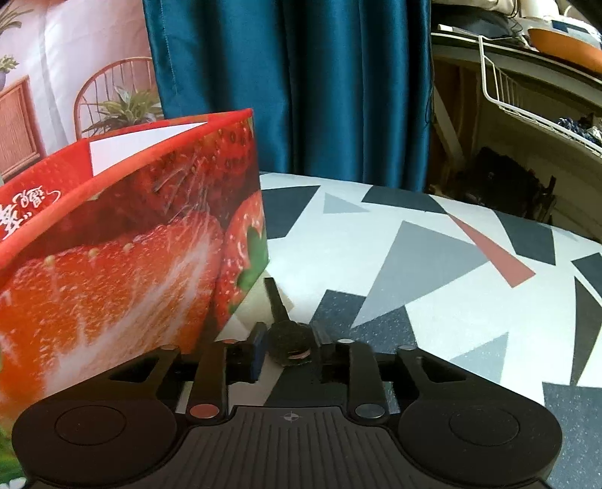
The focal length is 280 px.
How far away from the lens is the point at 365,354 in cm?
8.2

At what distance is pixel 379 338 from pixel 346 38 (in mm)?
399

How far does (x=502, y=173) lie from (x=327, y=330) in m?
0.764

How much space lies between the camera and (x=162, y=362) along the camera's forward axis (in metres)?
0.074

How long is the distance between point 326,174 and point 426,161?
223mm

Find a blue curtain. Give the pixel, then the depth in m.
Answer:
(301, 87), 0.392 m

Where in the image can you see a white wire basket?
(526, 101)

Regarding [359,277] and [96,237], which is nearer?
[96,237]

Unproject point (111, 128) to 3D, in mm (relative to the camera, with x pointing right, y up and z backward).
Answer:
(-629, 470, -762)

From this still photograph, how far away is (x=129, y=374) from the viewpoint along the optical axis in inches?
2.69

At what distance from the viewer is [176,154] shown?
11.9 centimetres

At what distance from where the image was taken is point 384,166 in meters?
0.495

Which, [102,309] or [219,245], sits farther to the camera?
[219,245]

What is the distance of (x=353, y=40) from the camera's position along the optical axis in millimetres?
312

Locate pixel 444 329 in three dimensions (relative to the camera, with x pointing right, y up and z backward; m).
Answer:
(0.116, -0.050, -0.181)

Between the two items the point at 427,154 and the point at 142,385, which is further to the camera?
the point at 427,154

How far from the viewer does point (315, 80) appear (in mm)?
364

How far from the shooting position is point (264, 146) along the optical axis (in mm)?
449

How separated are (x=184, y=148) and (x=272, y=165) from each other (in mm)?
364

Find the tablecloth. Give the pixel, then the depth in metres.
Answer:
(432, 263), 0.241 metres
